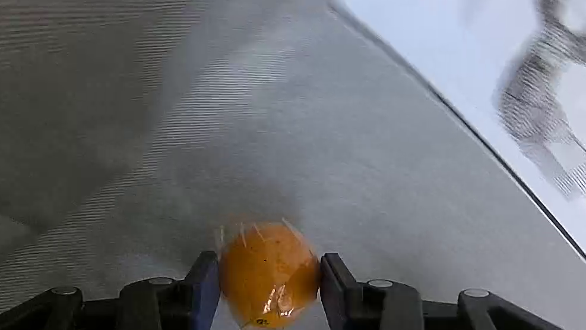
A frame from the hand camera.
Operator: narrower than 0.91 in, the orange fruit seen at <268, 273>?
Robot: nope
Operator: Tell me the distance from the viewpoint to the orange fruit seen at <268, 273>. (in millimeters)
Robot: roughly 138 mm
